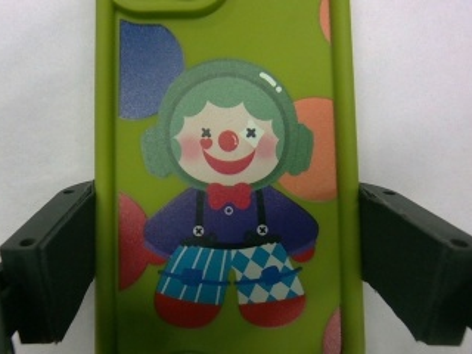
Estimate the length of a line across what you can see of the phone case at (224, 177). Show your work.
Actual span ~ 6.8 cm
Edges: (96, 177), (356, 177)
Span in pixels = 356 - 96 = 260 px
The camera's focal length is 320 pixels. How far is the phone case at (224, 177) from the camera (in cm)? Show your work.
Depth = focal length * actual span / span in pixels = 320 * 6.8 / 260 = 8.4 cm
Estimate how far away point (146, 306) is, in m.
0.083
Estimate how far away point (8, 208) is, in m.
0.104
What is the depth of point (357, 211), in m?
0.084
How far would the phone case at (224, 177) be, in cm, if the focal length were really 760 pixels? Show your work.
Depth = focal length * actual span / span in pixels = 760 * 6.8 / 260 = 19.9 cm
